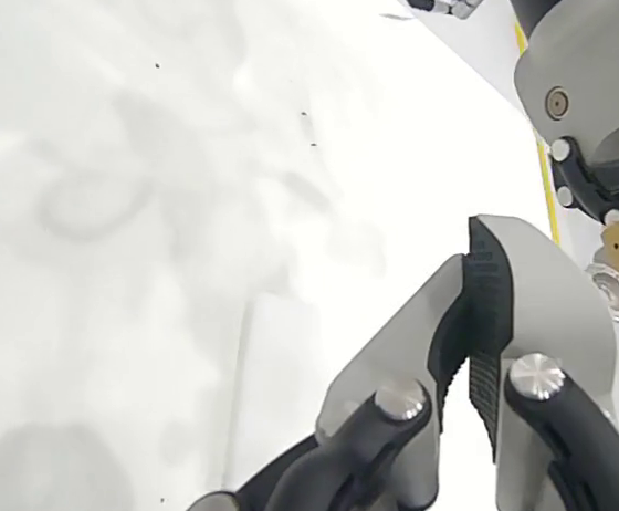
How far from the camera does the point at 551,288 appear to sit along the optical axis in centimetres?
9.2

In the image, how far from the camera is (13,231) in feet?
0.812

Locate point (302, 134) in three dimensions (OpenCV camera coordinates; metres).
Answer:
(-0.003, -0.084, 0.374)

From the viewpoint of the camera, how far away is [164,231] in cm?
28.7

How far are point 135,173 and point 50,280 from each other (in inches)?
2.73

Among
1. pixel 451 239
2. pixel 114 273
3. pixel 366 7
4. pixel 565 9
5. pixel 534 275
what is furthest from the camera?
pixel 366 7

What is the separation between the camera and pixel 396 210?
0.408 metres

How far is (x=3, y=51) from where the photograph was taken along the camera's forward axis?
272 millimetres

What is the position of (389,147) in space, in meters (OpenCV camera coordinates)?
(0.067, -0.089, 0.431)

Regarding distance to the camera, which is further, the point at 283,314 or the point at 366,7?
the point at 366,7

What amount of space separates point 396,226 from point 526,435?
1.082 ft

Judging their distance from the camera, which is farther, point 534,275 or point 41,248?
point 41,248

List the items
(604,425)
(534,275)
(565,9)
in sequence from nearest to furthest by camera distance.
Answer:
(604,425) → (534,275) → (565,9)

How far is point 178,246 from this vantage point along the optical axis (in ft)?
0.950

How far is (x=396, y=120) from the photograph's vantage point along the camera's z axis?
45.2cm

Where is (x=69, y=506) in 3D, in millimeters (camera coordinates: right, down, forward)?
(-90, 96, 222)

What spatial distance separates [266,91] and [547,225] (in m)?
0.373

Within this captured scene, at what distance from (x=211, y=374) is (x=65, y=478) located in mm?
74

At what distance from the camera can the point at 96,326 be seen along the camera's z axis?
25.3 centimetres

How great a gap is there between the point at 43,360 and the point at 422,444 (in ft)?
0.646

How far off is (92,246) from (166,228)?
0.037 m

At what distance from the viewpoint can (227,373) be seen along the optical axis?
279mm

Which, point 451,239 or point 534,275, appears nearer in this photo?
point 534,275
